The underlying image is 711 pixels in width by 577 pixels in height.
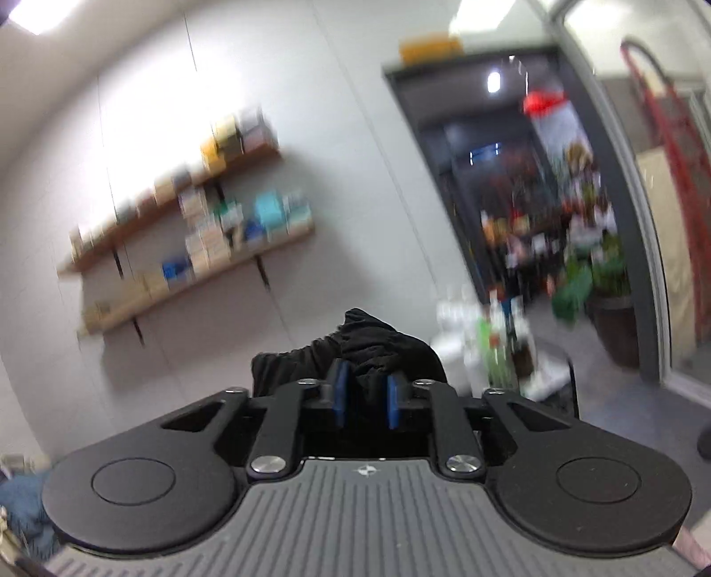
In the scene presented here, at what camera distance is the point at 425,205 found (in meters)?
1.185

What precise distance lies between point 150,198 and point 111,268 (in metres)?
0.443

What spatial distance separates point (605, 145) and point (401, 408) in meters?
1.822

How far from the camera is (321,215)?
1.188 m

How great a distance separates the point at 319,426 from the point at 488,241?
3.828m

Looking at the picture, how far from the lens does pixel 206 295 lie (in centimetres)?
123.1

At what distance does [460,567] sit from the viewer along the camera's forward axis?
33 millimetres

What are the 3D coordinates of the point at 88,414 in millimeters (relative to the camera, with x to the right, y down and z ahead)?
(-1512, 681, 1272)

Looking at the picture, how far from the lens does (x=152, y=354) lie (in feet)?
4.143

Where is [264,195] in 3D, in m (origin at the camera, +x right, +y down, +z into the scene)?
(-0.342, -0.328, 1.092)

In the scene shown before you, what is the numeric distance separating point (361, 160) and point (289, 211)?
33.2 cm

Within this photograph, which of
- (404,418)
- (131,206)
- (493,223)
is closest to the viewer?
(404,418)

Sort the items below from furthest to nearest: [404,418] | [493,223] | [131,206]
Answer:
[493,223] → [131,206] → [404,418]

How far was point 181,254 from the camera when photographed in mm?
1154

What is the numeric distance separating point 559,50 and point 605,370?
2059 millimetres

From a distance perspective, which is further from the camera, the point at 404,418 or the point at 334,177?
the point at 334,177

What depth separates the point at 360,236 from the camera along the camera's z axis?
119.4cm

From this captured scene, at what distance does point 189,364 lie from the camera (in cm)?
126.3

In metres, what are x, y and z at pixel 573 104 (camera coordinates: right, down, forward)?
(1.089, -0.971, 1.290)

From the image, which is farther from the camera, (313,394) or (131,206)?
(131,206)

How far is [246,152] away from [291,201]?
23.7 cm

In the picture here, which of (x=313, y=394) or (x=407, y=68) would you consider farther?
(x=407, y=68)

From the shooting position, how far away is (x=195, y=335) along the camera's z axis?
1.250 metres
